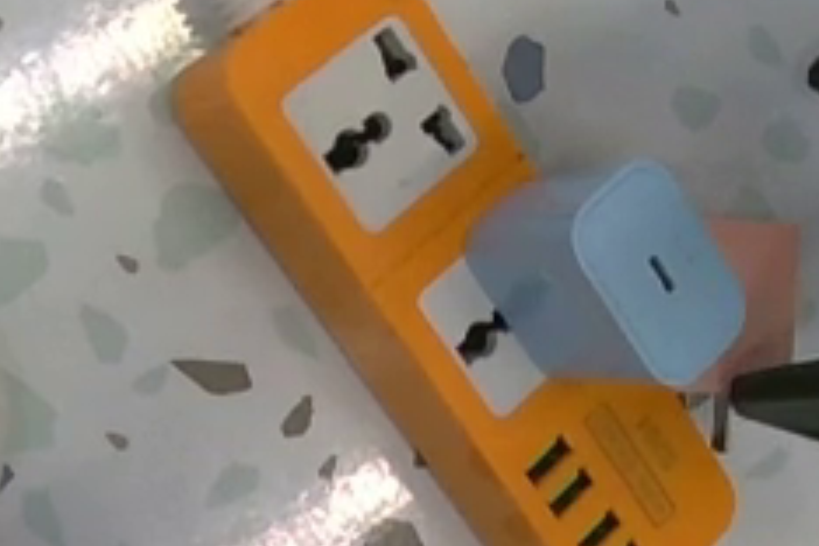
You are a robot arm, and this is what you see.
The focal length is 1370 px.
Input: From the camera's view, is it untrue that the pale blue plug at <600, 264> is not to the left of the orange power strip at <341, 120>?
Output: no
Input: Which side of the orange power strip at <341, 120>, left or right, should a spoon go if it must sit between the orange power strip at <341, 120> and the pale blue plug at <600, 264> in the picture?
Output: right
